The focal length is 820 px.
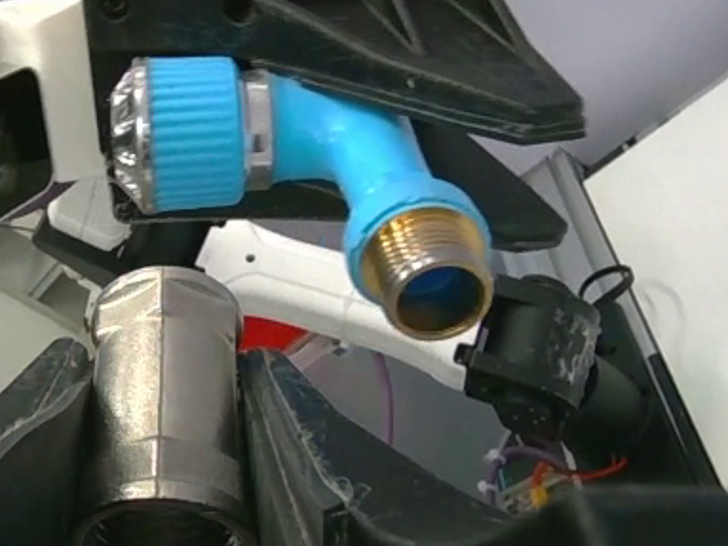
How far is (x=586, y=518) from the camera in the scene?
36 millimetres

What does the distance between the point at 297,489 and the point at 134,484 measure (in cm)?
3.0

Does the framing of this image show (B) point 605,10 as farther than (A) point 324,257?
Yes

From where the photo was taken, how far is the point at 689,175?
2.291ft

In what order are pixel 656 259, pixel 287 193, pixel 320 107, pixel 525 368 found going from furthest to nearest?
pixel 656 259
pixel 525 368
pixel 287 193
pixel 320 107

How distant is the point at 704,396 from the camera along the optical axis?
1.948 feet

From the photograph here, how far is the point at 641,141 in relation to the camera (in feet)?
2.47

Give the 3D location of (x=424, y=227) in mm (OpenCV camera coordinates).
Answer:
(11, -9, 164)

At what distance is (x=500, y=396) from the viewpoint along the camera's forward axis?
0.55m

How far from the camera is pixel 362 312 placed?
557 mm

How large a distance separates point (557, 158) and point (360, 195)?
2.134 feet

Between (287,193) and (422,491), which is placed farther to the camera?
(287,193)

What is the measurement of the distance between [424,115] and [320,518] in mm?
134

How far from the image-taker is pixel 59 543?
0.305ft

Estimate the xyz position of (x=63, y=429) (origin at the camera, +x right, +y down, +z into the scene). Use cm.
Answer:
(-3.6, 1.9, 9.5)

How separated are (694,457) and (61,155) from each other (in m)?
0.47

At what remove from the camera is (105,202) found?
20.37 inches

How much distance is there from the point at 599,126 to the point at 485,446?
30.3 cm

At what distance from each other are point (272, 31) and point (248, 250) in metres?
0.38

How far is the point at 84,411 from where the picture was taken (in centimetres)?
10.6

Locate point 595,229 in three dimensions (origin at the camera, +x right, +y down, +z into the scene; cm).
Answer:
(18.6, -3.7, 73.5)

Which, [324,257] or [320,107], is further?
[324,257]

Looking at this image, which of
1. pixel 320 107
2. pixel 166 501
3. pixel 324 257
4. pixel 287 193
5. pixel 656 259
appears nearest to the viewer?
pixel 166 501
